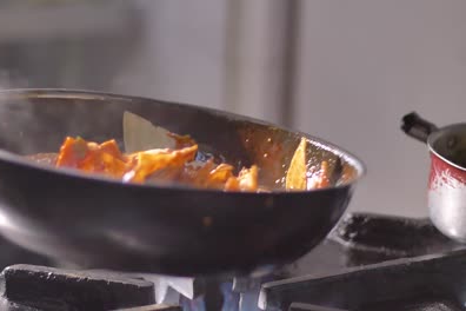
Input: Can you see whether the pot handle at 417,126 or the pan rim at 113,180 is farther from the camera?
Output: The pot handle, I'd say.
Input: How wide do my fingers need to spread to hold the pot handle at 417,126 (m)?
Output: About 0.018 metres.
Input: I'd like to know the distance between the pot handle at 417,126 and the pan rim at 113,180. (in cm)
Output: Estimated: 44.4 centimetres.
